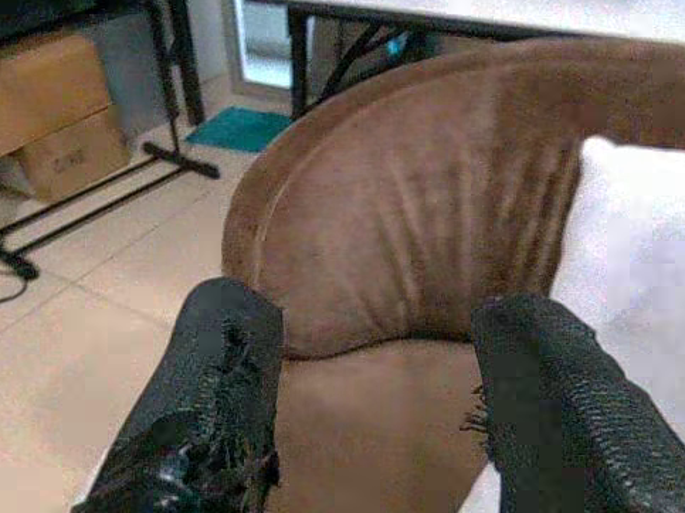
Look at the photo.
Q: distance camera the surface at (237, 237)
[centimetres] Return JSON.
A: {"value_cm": 66.6}
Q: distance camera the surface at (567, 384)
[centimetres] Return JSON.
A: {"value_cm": 7.2}
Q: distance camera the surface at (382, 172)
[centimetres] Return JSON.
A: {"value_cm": 66.4}
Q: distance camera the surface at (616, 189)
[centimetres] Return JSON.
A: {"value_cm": 39.6}
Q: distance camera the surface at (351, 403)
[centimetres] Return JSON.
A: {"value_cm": 65.0}
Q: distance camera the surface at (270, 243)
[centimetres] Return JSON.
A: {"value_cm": 64.9}
